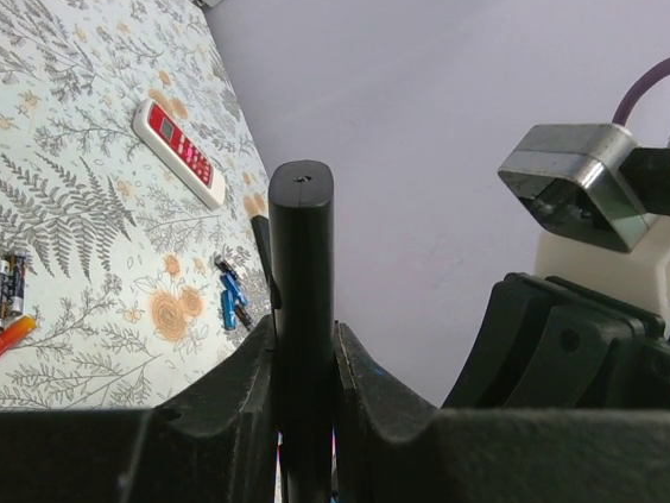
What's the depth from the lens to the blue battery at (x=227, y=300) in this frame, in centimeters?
49.3 cm.

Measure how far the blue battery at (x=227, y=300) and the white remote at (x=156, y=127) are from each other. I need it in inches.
7.5 in.

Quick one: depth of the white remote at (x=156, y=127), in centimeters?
46.8 cm.

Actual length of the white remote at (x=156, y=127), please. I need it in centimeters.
13.3 cm.

